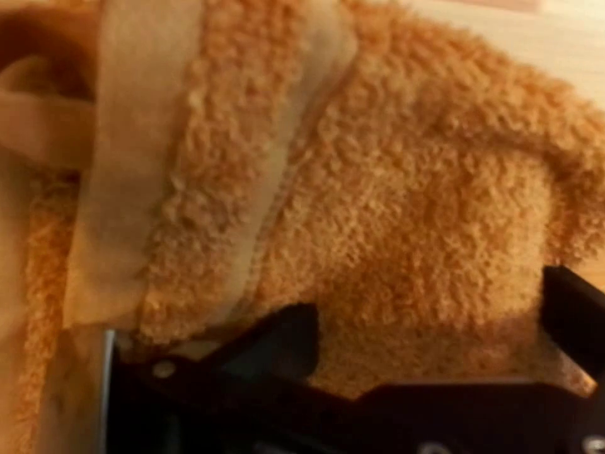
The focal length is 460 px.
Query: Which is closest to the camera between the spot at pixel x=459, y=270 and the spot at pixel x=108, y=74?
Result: spot at pixel x=108, y=74
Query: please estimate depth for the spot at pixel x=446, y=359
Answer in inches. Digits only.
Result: 5.1
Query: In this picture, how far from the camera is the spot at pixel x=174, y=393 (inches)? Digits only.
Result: 3.4
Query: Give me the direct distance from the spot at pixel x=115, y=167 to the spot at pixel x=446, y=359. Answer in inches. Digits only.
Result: 3.9
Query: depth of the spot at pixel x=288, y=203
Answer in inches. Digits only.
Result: 4.5
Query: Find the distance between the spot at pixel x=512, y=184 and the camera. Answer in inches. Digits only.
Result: 4.6
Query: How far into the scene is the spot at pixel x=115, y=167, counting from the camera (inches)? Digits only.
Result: 4.1
